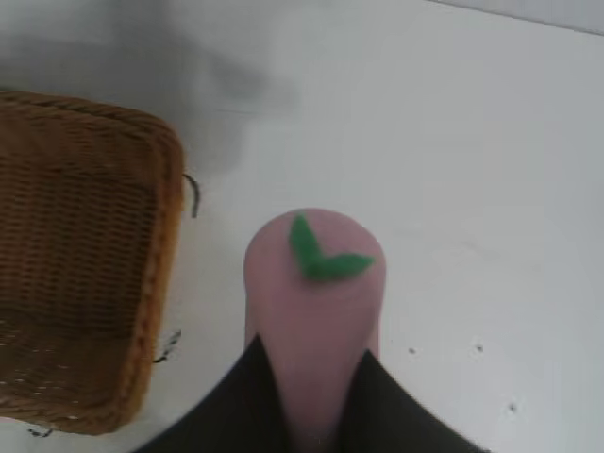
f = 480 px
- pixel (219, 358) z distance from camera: 13 in
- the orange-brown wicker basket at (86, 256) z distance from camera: 13 in
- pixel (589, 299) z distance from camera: 13 in
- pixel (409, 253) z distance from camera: 13 in
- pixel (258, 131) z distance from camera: 13 in
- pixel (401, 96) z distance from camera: 14 in
